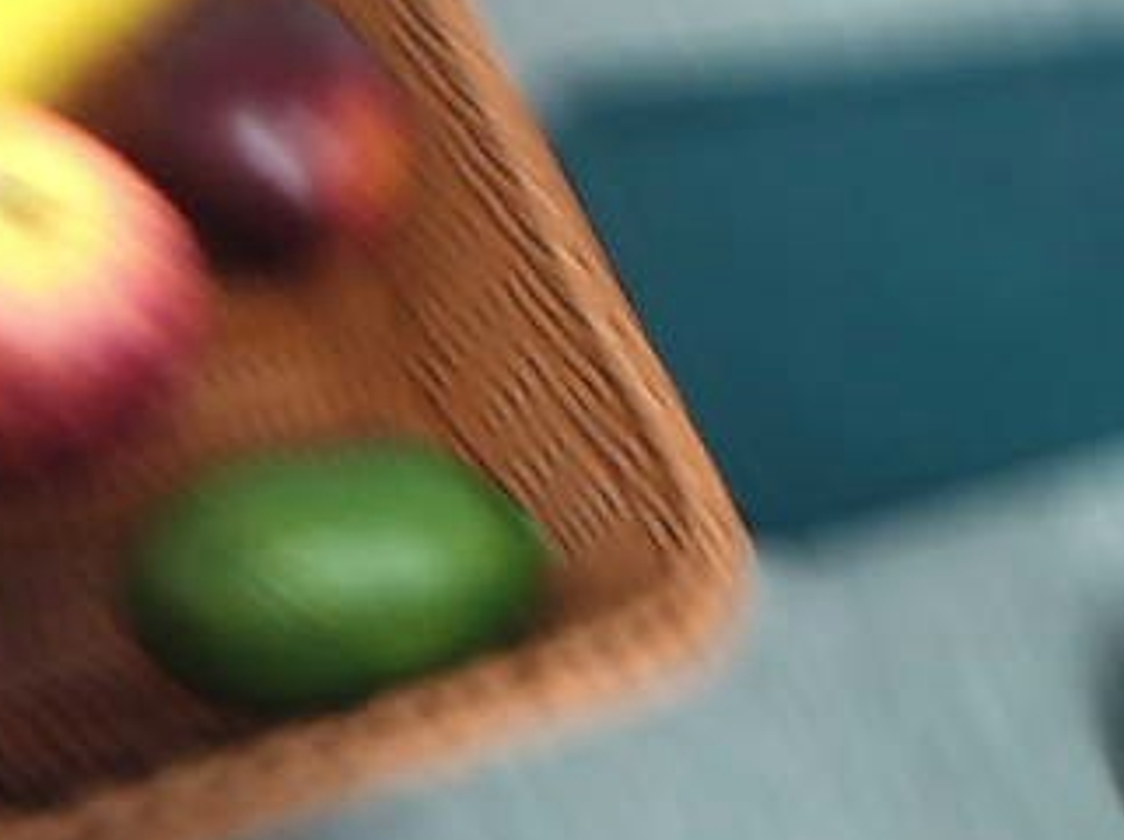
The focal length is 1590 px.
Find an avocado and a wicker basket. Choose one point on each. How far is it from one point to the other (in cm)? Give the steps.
Avocado: at (334, 568), depth: about 31.9 cm
Wicker basket: at (614, 355), depth: about 36.1 cm
Difference across the image: about 7.3 cm
Depth difference = 36.1 - 31.9 = 4.2 cm
Straight-line distance = sqrt(difference across the image^2 + depth difference^2) = sqrt(7.3^2 + 4.2^2) = 8.4 cm
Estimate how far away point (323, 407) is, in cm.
39.7
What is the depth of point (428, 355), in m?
0.403
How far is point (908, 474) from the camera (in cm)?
44.8
